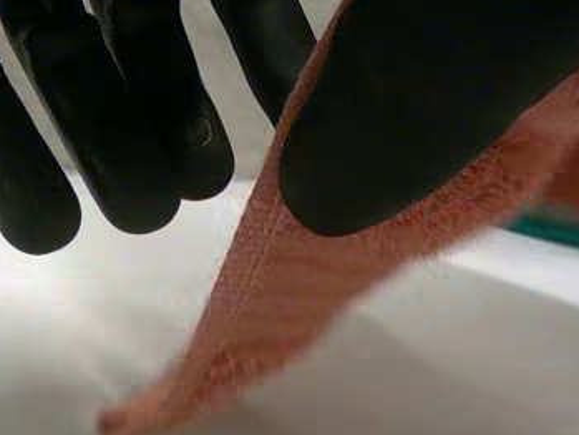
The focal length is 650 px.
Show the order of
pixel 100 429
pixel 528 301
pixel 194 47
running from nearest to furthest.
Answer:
pixel 100 429 → pixel 528 301 → pixel 194 47

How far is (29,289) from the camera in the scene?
0.775 feet

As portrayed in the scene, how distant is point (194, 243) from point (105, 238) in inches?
1.90

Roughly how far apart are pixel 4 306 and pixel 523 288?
25.6 cm

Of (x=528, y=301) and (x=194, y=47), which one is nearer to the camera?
(x=528, y=301)

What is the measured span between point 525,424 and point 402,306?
0.10 meters

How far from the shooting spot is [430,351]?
23.6 cm

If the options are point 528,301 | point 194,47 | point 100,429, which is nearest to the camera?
point 100,429

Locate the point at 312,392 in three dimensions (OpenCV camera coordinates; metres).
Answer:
(0.006, 0.051, 0.192)

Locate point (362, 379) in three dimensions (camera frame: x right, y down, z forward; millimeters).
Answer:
(22, 50, 205)

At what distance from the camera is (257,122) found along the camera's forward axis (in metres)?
0.76

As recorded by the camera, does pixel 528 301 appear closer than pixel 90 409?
No

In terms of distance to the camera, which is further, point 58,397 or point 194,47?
point 194,47

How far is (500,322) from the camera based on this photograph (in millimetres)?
282

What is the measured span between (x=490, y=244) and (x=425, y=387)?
276 mm

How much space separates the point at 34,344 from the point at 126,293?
0.200ft

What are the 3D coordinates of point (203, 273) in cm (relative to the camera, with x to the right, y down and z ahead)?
(-4.0, 2.5, 29.5)

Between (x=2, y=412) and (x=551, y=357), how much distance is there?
18.9cm

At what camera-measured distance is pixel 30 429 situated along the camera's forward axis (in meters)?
0.15

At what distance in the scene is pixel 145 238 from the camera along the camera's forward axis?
13.66 inches

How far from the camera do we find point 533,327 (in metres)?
0.28

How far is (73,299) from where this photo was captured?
234mm

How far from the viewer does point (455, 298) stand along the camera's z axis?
312 mm
